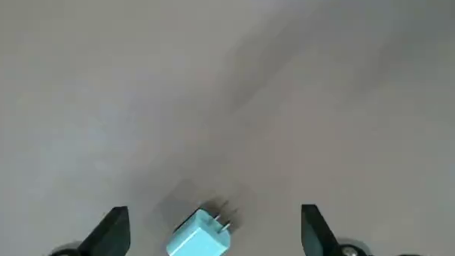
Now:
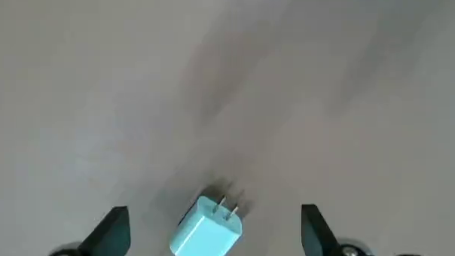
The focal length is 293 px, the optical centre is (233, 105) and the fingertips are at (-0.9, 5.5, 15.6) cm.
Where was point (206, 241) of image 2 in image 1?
[199, 249]
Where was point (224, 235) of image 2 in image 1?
[215, 246]
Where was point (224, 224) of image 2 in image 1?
[216, 237]
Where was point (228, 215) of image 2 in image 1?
[220, 229]
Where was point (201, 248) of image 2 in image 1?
[193, 254]
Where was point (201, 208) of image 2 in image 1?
[198, 220]
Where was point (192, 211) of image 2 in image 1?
[189, 222]
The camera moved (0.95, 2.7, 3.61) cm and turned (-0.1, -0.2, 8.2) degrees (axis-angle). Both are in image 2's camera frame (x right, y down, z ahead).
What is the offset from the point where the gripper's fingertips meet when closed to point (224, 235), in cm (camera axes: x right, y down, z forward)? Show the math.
In image 1: (215, 246)
Lens distortion: small
Corrected for the turn = (215, 246) rotated by (0.1, 0.2, -8.2) degrees = (236, 246)
Disparity in x = 236 − 224 = 12 px
Pixels from centre = 236 − 233 = 3 px
Depth = (focal length × move right − pixels from centre × move ahead) ÷ disparity = (293 × 0.95 − 3 × 3.61) ÷ 12 = (278.35 − 10.83) ÷ 12 = 267.52 ÷ 12 = 22.3 cm
Right of the camera = (x − centre x) × depth ÷ focal length = (224 − 233) × 22.3 ÷ 293 = -0.7 cm
Down from the camera = (y − centre y) × depth ÷ focal length = (235 − 105) × 22.3 ÷ 293 = 9.9 cm
From the fingertips = (right, down, depth) − fingertips = (-0.7, 9.9, 22.3) − (-0.9, 5.5, 15.6) = (0.2, 4.4, 6.7) cm
Would the fingertips close on that exact spot? no
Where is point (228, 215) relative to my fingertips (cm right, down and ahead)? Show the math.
In image 1: (220, 229)
Lens distortion: small
Corrected for the turn = (220, 229) rotated by (0.1, 0.2, -8.2) degrees = (239, 229)
Disparity in y = 229 − 215 = 14 px
Pixels from centre = 229 − 105 = 124 px
Depth = (focal length × move down − pixels from centre × move ahead) ÷ disparity = (293 × 2.7 − 124 × 3.61) ÷ 14 = (791.1 − 447.64) ÷ 14 = 343.46 ÷ 14 = 24.5 cm
Right of the camera = (x − centre x) × depth ÷ focal length = (228 − 233) × 24.5 ÷ 293 = -0.4 cm
Down from the camera = (y − centre y) × depth ÷ focal length = (215 − 105) × 24.5 ÷ 293 = 9.2 cm
From the fingertips = (right, down, depth) − fingertips = (-0.4, 9.2, 24.5) − (-0.9, 5.5, 15.6) = (0.5, 3.7, 8.9) cm
Would the fingertips close on that exact spot? no
